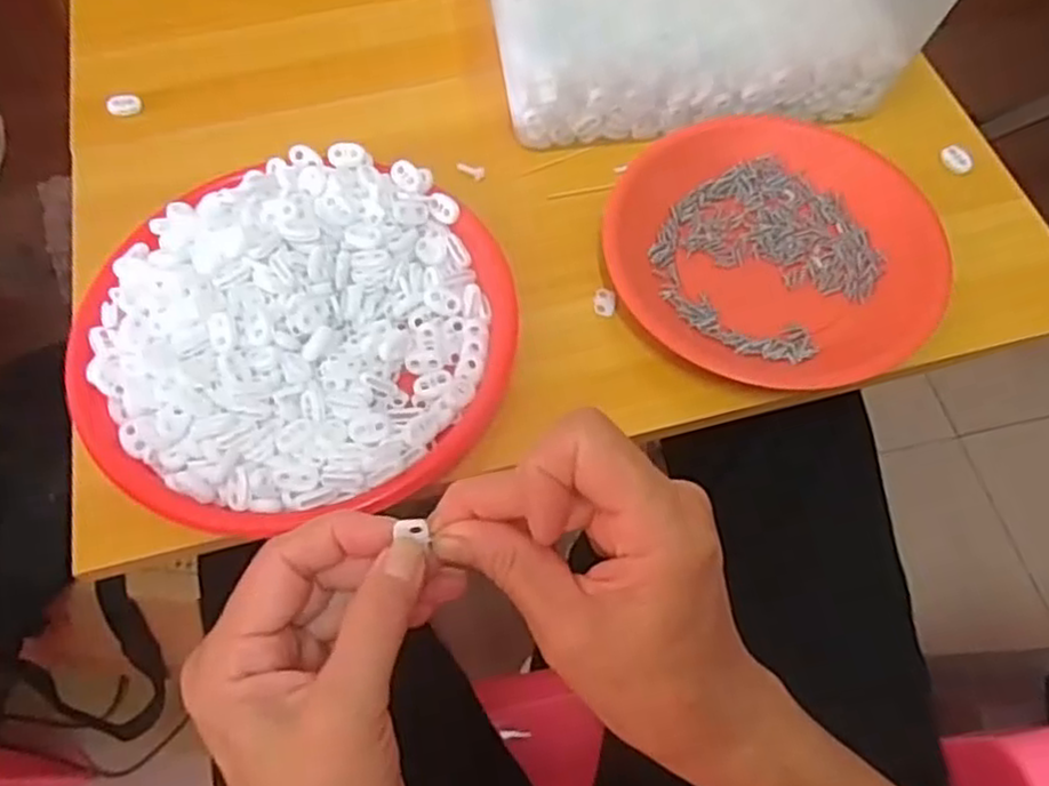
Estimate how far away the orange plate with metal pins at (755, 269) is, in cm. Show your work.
Edges: (601, 247), (950, 247)
Actual span ≈ 21.2 cm
Span in the image = 950 - 601 = 349 px
Focal length ≈ 810 px
Depth = focal length · actual span / span in the image = 810 · 21.2 / 349 = 49.2 cm
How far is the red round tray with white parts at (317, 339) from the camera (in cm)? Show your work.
Edges: (66, 342), (517, 339)
Actual span ≈ 25.3 cm
Span in the image = √((517 - 66)² + (342 - 339)²) = 451 px
Depth = focal length · actual span / span in the image = 810 · 25.3 / 451 = 45.4 cm
